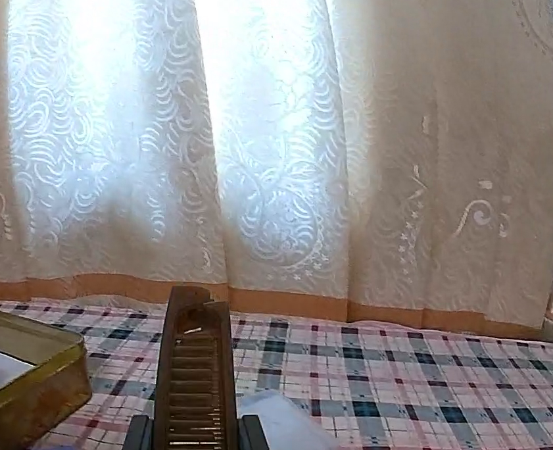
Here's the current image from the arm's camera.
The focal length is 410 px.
From where this photo was taken, how far away is the spot at pixel (283,279)? Use cm. Answer: About 48.2 centimeters.
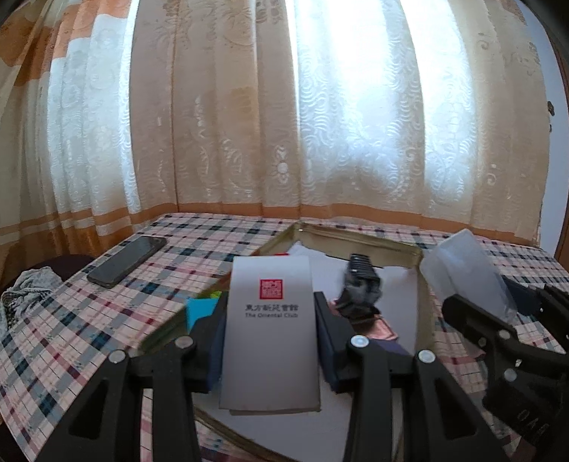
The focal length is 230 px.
From where this photo was taken, how far away is the spot at pixel (215,313)? Use cm. Answer: About 9.3 centimeters.
